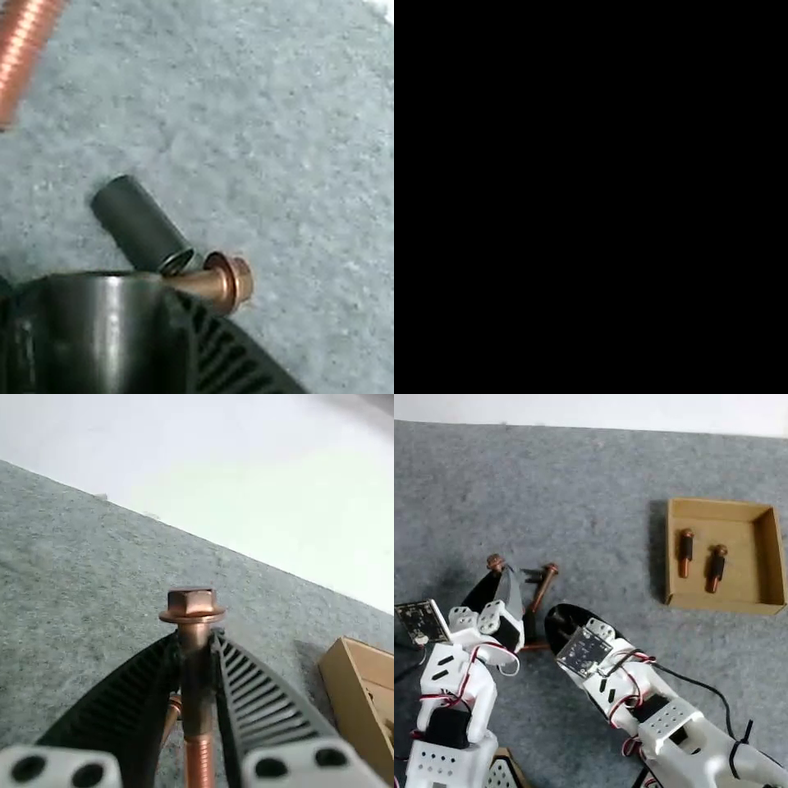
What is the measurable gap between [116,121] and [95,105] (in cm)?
1.1

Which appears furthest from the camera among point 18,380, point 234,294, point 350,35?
point 350,35

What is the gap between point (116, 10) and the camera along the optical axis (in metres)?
0.332

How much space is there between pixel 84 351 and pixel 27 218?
0.120 m

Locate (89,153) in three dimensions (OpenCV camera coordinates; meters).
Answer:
(-0.039, -0.016, 0.258)

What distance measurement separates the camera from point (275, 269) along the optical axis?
0.260m

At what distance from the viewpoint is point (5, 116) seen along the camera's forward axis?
0.375 feet

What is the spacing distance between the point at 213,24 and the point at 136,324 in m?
0.270

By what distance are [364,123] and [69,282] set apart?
0.889 feet

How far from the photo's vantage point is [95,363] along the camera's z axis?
112 millimetres

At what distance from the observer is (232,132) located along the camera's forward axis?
0.305 metres

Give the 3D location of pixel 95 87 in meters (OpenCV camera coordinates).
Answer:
(-0.041, -0.044, 0.285)

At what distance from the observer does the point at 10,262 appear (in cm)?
21.1

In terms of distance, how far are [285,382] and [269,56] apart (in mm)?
282

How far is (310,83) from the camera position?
14.28 inches

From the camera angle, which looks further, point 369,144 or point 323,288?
point 369,144

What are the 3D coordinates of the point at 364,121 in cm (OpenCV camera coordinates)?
(8.3, -3.8, 36.0)

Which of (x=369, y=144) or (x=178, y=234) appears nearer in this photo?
(x=178, y=234)

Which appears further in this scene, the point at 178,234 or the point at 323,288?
the point at 323,288

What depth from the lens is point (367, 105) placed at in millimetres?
373

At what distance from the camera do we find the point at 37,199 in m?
0.232

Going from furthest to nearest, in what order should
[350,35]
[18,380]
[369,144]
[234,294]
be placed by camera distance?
[350,35], [369,144], [234,294], [18,380]
